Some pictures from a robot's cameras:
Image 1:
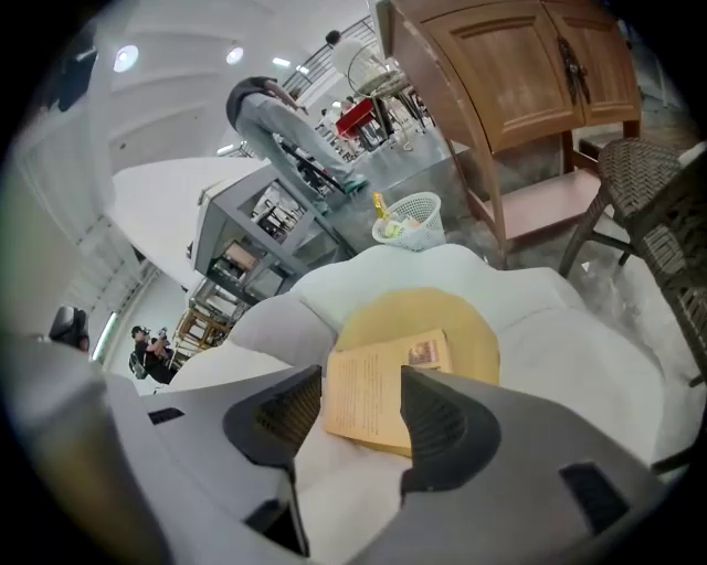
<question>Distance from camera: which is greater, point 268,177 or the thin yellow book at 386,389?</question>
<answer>point 268,177</answer>
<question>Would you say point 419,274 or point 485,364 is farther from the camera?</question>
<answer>point 419,274</answer>
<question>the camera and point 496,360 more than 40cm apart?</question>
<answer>no</answer>
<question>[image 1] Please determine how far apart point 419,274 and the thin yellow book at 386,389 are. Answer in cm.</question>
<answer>roughly 29.2cm</answer>
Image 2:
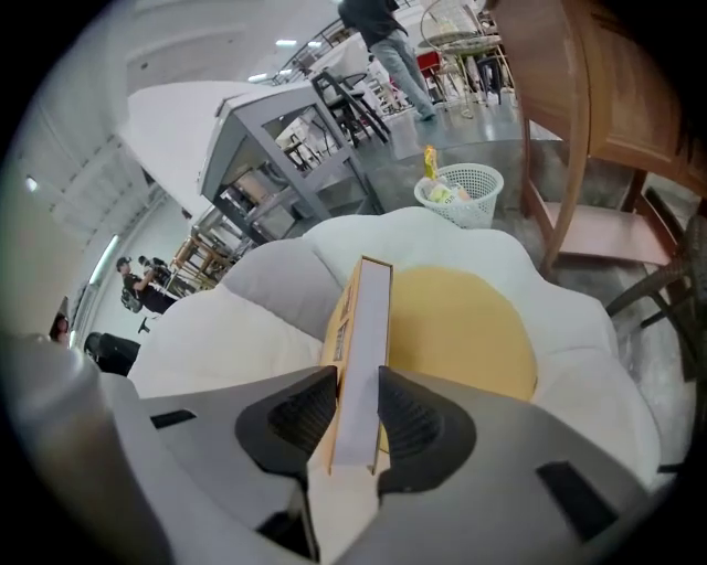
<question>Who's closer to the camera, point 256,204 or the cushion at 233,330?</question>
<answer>the cushion at 233,330</answer>
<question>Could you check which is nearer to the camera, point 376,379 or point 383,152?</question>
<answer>point 376,379</answer>
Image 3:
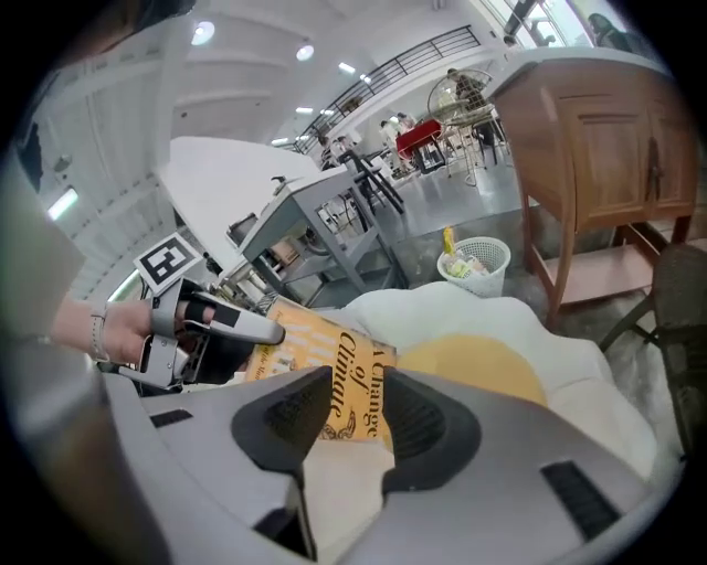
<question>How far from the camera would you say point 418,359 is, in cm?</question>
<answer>roughly 43.1cm</answer>
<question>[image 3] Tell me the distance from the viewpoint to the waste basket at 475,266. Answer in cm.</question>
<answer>roughly 58.2cm</answer>
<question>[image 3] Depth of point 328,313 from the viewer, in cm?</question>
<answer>roughly 56.5cm</answer>
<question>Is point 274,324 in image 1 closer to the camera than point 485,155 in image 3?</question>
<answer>yes</answer>
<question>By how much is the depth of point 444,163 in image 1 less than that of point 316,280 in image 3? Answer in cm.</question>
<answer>85.0cm</answer>
